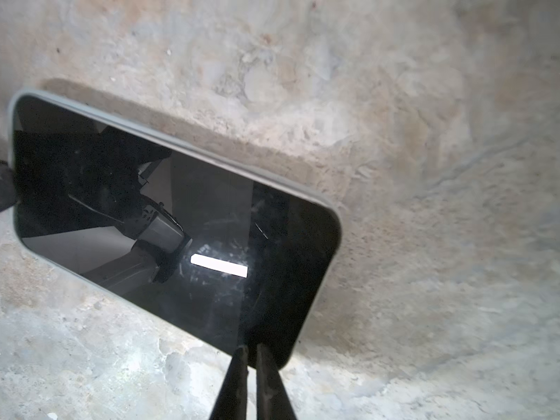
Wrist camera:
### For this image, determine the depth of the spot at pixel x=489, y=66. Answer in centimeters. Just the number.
8.8

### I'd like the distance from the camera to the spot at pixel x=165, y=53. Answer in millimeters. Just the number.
94

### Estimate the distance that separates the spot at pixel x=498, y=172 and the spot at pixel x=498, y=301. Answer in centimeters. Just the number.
4.6

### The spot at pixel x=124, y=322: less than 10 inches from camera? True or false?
True

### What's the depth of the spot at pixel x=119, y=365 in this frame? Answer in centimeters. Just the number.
12.1

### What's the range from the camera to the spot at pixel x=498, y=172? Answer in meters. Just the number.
0.093

